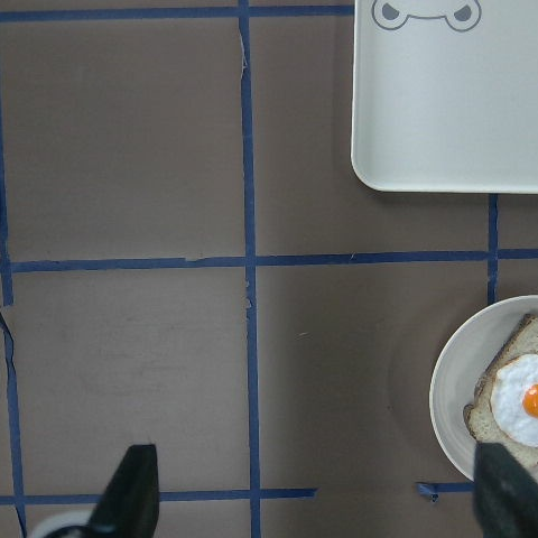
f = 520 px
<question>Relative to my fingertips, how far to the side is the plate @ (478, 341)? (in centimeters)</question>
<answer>Estimate: 19 cm right.</answer>
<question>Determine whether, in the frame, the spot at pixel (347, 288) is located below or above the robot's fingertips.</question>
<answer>The spot at pixel (347, 288) appears above the robot's fingertips in the frame.</answer>
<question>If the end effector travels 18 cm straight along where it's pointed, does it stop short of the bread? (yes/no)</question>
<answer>Yes</answer>
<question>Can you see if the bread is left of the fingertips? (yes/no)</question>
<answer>No</answer>
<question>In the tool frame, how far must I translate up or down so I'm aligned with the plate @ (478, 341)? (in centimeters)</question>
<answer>Move the gripper 5 cm down.</answer>
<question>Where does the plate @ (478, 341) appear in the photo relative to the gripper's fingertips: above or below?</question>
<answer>In the photo, the plate @ (478, 341) is above the gripper's fingertips.</answer>
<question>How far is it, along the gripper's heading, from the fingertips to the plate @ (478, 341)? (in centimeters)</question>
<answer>35 cm more.</answer>
